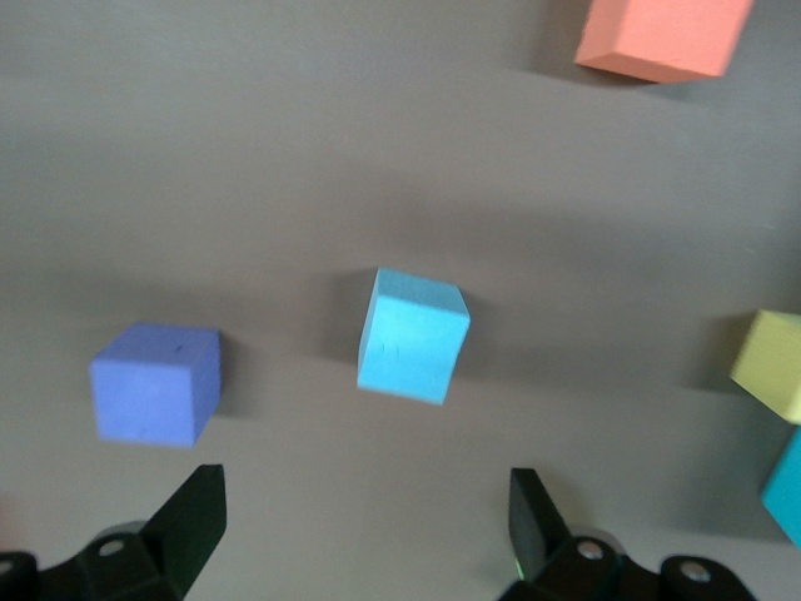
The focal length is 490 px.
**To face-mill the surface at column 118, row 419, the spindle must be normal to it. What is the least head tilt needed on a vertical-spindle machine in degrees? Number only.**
0

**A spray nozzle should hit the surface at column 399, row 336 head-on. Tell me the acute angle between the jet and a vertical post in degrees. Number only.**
1

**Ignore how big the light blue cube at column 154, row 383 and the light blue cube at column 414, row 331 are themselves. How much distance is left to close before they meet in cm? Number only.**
11

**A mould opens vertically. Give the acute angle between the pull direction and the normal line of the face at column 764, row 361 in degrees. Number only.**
89

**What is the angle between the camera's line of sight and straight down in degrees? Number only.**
20

